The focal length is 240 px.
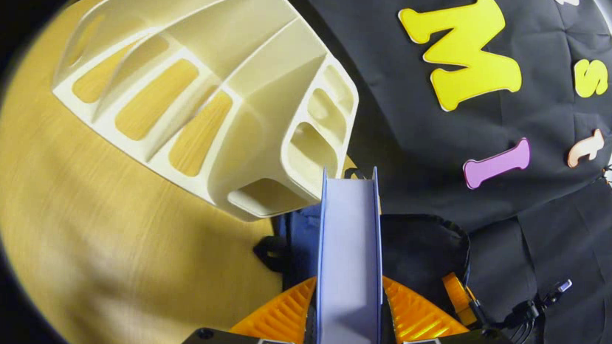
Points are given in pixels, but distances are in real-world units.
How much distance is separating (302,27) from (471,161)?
711 millimetres

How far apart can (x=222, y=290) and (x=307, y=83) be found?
1.011ft

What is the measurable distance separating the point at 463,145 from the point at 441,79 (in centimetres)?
26.8

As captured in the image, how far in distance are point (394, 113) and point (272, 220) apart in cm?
47.2

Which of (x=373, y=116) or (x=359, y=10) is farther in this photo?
(x=373, y=116)

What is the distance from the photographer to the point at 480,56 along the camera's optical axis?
0.419 m

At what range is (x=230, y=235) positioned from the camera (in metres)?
0.291

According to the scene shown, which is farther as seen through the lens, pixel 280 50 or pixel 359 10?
pixel 359 10

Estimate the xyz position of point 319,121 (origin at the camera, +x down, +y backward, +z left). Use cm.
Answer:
(-8.1, -32.4, -1.7)

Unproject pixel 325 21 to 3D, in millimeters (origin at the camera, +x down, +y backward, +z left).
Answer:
(-401, -438, -26)

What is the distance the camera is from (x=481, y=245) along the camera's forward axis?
82.2 cm

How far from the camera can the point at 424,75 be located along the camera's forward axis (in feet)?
1.670

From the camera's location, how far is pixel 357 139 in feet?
2.265

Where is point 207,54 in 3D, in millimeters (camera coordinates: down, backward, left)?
(-214, -310, 168)

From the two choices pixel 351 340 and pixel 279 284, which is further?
pixel 279 284

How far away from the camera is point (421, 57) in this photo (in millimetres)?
475

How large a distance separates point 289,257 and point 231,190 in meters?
0.150

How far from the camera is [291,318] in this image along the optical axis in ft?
0.288

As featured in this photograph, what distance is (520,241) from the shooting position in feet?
2.603

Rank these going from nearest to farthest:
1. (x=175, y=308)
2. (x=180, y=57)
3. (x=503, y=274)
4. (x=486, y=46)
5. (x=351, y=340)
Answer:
(x=351, y=340), (x=175, y=308), (x=180, y=57), (x=486, y=46), (x=503, y=274)

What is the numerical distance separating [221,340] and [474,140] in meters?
0.809

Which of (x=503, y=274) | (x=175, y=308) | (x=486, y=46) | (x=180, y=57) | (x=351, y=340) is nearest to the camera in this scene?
(x=351, y=340)

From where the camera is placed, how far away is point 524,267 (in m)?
0.809
